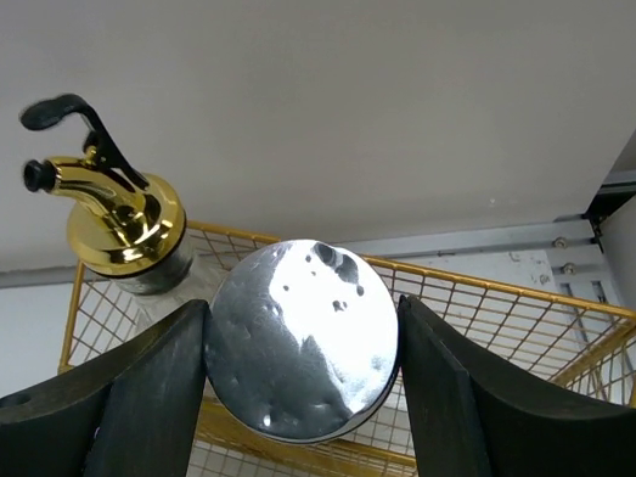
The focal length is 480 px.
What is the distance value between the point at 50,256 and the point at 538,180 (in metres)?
0.506

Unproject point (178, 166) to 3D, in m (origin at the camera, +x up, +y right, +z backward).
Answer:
(0.062, -0.119, -0.411)

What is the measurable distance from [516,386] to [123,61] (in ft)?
1.074

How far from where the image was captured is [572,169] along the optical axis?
445mm

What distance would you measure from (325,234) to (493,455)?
0.444m

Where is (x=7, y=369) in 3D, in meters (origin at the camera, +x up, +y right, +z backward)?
(-0.126, -0.299, -0.459)

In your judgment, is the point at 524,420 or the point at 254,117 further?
the point at 254,117

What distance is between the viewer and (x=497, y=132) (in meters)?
0.398

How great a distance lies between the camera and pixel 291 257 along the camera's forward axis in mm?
132

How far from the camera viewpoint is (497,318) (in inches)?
17.52

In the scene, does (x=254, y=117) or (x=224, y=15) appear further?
(x=254, y=117)

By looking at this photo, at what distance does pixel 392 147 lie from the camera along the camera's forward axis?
1.338 ft

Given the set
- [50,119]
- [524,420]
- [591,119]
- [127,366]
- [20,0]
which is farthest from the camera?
[591,119]

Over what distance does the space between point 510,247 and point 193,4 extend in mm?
369

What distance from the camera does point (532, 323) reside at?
44.0 centimetres

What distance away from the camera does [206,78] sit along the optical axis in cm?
33.9

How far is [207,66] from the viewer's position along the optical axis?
0.330m

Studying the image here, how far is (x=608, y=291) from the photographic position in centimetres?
46.7

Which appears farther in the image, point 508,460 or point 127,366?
point 127,366

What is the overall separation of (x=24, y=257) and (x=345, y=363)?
0.511m

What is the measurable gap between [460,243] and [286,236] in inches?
7.16

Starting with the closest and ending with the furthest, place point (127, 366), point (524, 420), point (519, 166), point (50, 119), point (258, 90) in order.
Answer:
point (524, 420) → point (127, 366) → point (50, 119) → point (258, 90) → point (519, 166)

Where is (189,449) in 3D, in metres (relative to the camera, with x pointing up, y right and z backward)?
(-0.056, -0.034, -0.125)
